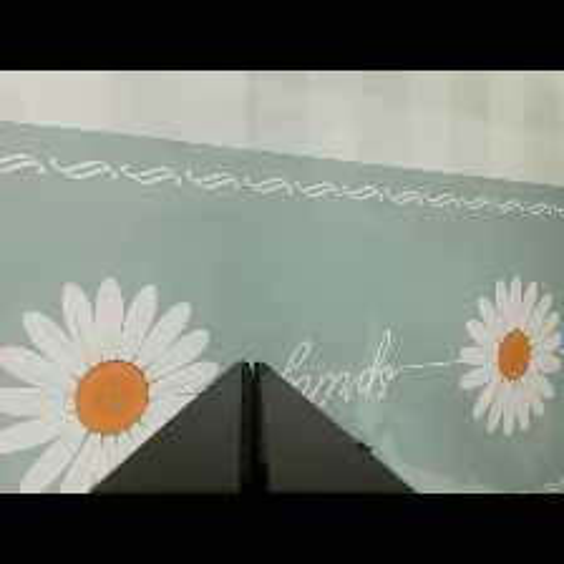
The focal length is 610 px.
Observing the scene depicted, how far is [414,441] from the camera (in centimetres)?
41.7

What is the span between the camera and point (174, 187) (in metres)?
0.317

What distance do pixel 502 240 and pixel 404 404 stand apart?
0.482 feet

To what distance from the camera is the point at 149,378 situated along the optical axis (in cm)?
31.7

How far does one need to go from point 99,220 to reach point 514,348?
331 millimetres

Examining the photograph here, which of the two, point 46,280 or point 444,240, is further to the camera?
point 444,240

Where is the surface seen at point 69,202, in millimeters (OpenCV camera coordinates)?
(-93, -43, 290)

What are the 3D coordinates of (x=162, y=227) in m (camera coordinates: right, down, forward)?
(-0.052, -0.033, 0.315)

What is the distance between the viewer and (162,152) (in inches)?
12.31

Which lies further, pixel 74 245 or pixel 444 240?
pixel 444 240

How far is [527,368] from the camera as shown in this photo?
18.69 inches

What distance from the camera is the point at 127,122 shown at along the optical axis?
0.302 m

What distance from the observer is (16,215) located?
0.279 metres

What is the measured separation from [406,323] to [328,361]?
0.222 feet

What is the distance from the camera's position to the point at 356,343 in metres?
0.386

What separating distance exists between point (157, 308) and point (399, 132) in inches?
7.79

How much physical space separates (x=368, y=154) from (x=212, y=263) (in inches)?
5.05

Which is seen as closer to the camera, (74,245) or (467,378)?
(74,245)

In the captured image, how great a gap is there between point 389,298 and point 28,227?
22.6cm

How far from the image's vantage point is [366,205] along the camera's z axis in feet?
1.257

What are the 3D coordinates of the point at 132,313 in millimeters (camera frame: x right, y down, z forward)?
(-67, 11, 310)
